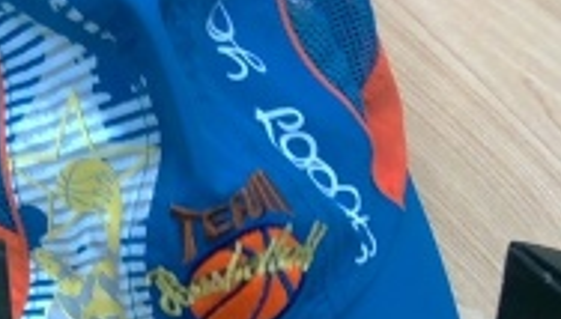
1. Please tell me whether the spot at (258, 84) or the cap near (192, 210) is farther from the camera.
The spot at (258, 84)
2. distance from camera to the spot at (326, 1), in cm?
19.8 cm
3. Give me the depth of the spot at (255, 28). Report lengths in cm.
18.0 cm
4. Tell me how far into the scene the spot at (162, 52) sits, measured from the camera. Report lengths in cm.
12.5 cm
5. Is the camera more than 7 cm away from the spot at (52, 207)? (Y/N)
Y
